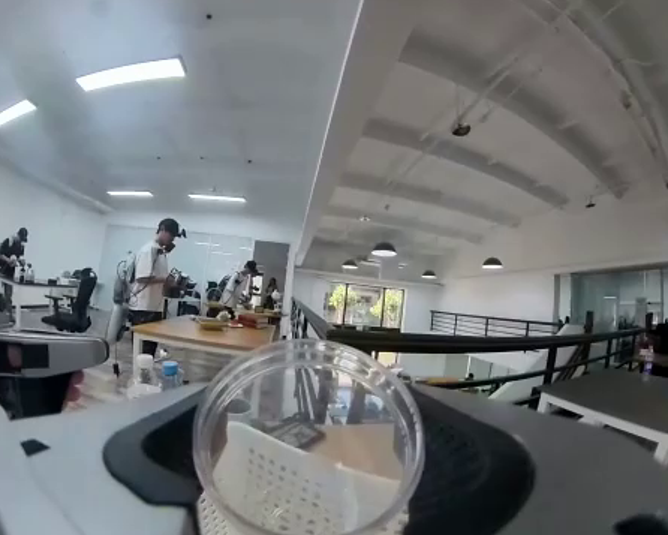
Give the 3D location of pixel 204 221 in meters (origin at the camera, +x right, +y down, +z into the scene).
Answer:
(-3.216, -1.197, 5.123)

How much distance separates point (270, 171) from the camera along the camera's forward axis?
4545mm

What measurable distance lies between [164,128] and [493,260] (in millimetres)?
7258

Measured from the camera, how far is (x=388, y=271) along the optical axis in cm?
707.3

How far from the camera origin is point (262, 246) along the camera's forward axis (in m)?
5.384

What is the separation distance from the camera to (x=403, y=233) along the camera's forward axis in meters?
6.795

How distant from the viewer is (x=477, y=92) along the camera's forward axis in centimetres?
195.9

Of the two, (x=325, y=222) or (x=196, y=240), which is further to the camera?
(x=325, y=222)

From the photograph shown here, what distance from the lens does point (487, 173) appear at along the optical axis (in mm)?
3491

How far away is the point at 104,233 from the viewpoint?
15.215 feet

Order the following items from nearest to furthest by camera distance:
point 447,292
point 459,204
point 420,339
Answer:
point 420,339
point 459,204
point 447,292

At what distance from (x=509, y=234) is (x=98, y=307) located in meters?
11.489

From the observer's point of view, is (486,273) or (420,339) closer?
(420,339)

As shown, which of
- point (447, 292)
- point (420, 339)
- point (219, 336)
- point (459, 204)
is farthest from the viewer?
point (447, 292)

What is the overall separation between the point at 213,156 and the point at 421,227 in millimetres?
5313

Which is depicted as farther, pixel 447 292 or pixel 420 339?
pixel 447 292

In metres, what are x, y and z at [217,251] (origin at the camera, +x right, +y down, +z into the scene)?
(-2.849, -0.427, 5.184)

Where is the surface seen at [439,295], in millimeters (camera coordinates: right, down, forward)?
(3527, 923, 7307)

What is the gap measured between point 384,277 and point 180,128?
6.356m

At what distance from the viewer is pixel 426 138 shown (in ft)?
10.371

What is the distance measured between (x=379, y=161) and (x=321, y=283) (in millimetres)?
4098

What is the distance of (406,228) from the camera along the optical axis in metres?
6.024

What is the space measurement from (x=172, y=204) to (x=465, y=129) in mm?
6198
